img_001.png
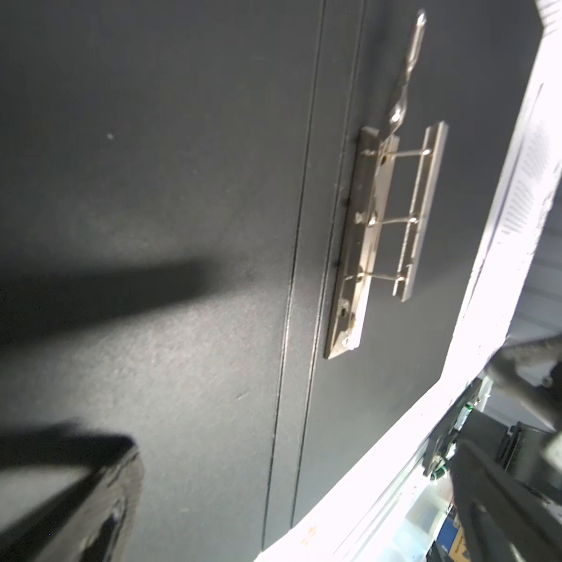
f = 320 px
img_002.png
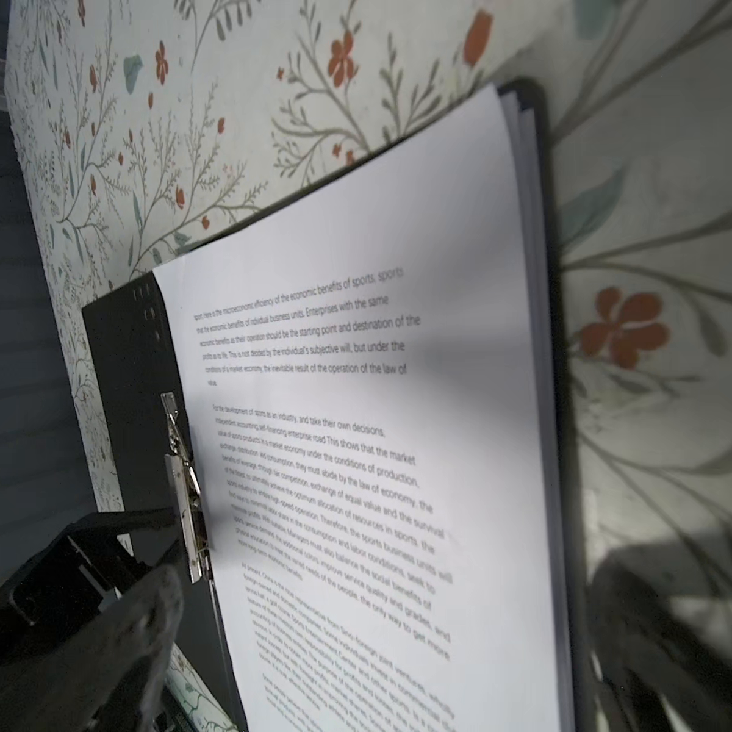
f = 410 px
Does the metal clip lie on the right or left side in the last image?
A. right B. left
B. left
